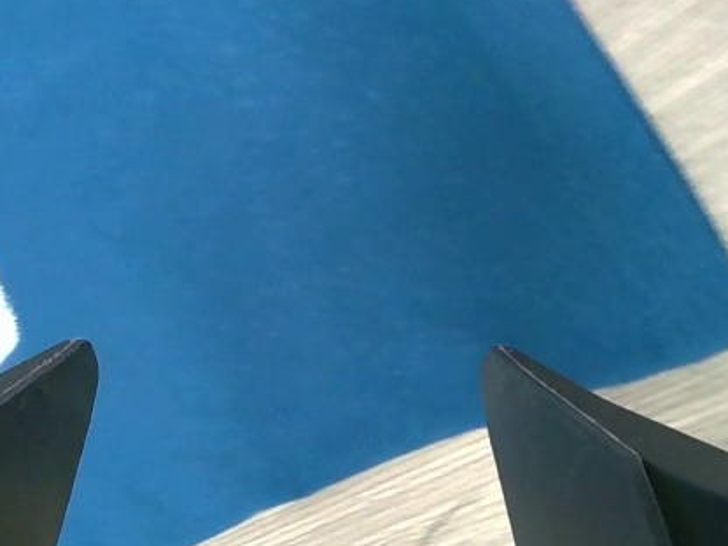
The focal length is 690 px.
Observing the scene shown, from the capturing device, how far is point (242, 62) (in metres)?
0.245

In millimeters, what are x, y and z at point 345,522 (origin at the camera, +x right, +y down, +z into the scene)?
(-7, 95, 259)

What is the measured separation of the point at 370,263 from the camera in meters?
0.239

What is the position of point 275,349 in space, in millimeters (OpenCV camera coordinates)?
(-34, 29, 259)

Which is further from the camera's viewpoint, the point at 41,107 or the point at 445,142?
the point at 41,107

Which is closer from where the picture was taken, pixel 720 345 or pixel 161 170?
pixel 720 345

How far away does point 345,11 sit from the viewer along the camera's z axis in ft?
0.749

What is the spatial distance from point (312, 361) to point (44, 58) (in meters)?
0.172

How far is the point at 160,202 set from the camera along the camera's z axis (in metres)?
0.268

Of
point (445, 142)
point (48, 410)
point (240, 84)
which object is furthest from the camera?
point (240, 84)

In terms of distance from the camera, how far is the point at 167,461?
28.7cm

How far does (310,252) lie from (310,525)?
4.24 inches

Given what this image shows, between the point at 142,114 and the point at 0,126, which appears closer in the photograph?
the point at 142,114

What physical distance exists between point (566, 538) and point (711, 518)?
1.57 inches

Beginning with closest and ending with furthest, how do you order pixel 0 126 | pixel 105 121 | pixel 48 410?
pixel 48 410 < pixel 105 121 < pixel 0 126

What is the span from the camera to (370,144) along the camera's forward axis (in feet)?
0.763

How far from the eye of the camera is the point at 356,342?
24.5cm

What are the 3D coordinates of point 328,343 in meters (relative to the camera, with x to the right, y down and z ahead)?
(-0.013, 0.026, 0.250)

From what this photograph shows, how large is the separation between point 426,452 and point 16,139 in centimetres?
22.0

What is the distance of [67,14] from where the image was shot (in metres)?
0.271

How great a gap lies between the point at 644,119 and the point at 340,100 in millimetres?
94

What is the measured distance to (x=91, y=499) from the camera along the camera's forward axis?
1.011 ft

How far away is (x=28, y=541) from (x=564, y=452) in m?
0.089
